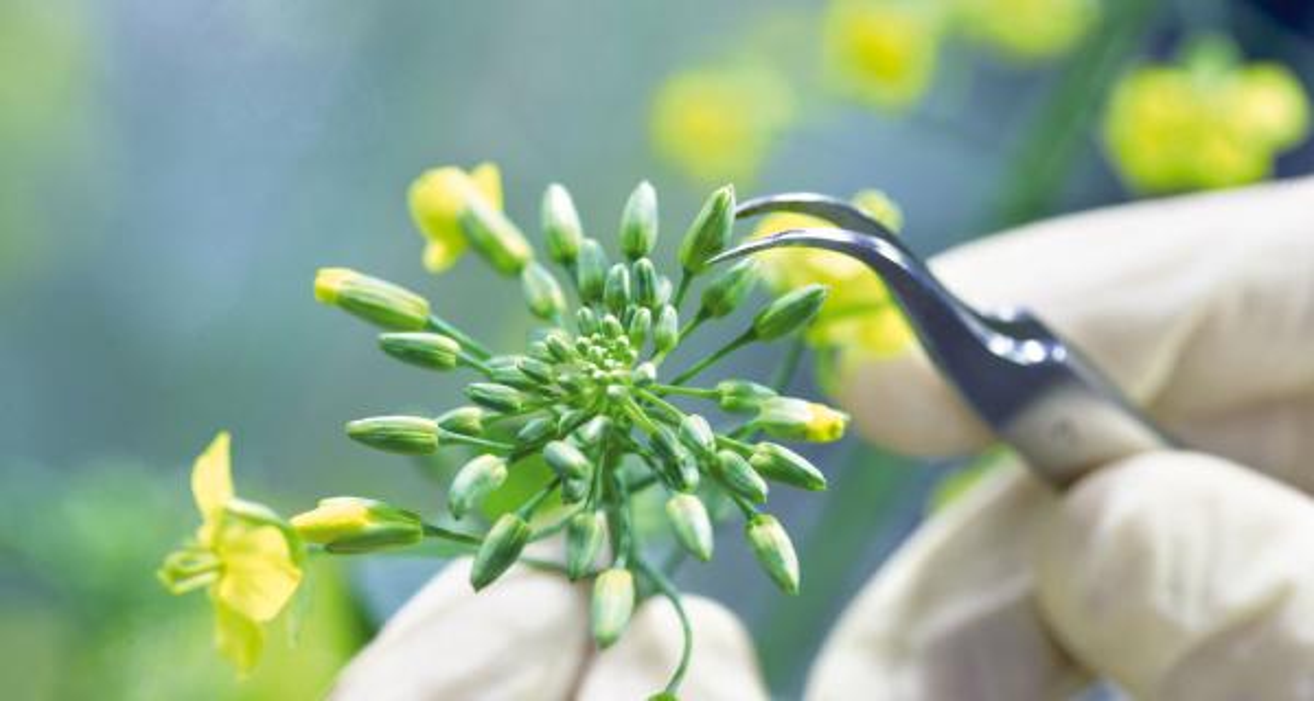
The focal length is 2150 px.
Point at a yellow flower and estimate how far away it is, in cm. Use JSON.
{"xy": [235, 559], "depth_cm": 14.3}
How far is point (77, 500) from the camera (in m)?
0.224
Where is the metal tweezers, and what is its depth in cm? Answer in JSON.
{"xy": [980, 351], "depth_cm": 16.2}
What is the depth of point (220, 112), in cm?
24.1
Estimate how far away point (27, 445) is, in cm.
23.3
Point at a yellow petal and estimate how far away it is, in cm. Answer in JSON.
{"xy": [255, 570], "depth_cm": 14.3}
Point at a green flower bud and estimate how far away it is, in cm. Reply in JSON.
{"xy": [358, 524], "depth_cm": 14.1}
